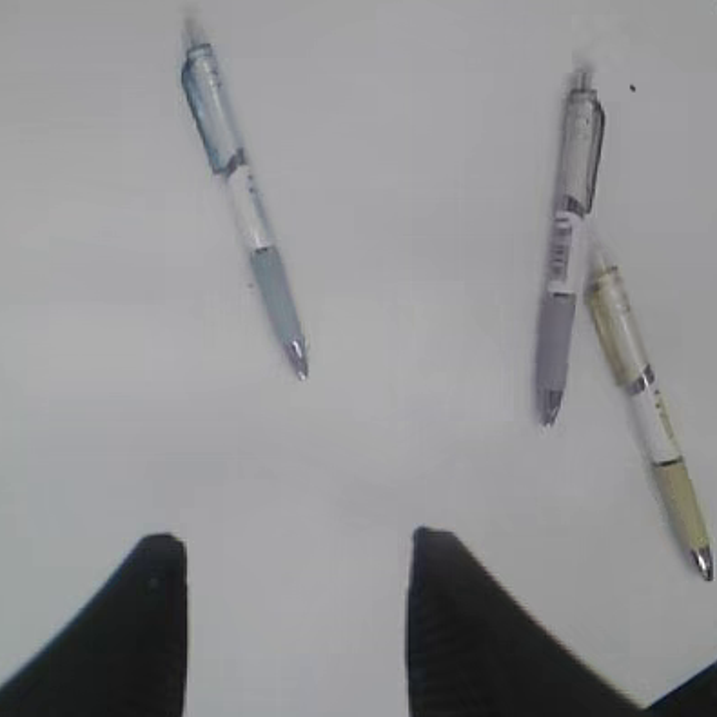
Is the gripper currently to the right of the grey pen near (202,84), so that it must move left?
yes
How far should I advance the hand so its fingertips are level with the grey pen near (202,84)?
Approx. 26.5 cm.
Estimate the vertical offset, in the end effector's frame, from the end-effector axis to the grey pen near (202,84).
Go 4.9 cm up.
